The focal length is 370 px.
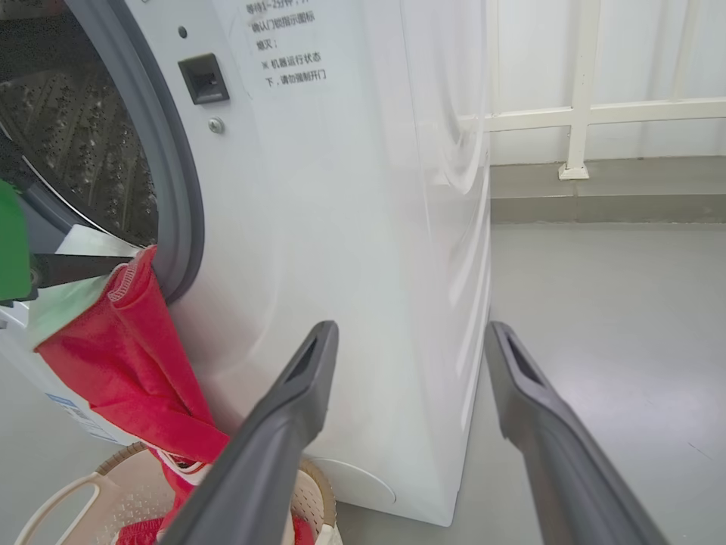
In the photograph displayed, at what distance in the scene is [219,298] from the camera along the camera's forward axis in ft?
0.985

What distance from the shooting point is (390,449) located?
1.015 ft

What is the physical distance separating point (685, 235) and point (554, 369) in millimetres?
541

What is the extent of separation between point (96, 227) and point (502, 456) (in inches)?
21.87

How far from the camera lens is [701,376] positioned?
0.476 meters

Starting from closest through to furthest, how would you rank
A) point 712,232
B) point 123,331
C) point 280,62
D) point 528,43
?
point 280,62 → point 123,331 → point 712,232 → point 528,43

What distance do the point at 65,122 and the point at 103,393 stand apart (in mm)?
424

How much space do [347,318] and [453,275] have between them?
0.436ft

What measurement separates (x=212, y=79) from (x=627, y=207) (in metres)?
0.956

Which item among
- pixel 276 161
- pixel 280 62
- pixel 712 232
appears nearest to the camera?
pixel 280 62

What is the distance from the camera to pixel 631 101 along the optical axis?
0.863 metres

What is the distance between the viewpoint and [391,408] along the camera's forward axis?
0.274 m

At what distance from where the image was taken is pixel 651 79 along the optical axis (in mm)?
828

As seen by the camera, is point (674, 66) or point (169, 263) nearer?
point (169, 263)

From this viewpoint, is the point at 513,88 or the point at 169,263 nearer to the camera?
the point at 169,263

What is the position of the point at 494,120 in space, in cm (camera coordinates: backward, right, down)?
(-96.5, 34.2, -39.4)

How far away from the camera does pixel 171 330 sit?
0.299 metres

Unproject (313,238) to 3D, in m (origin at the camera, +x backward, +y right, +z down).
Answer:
(-0.208, -0.026, -0.018)

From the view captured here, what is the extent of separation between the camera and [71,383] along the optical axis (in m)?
0.325

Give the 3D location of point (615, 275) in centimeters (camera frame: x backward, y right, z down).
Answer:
(-71.0, 51.6, 0.5)

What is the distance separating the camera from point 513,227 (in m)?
0.981

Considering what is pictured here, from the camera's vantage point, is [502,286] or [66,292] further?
[502,286]

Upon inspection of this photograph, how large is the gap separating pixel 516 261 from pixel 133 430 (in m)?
0.770
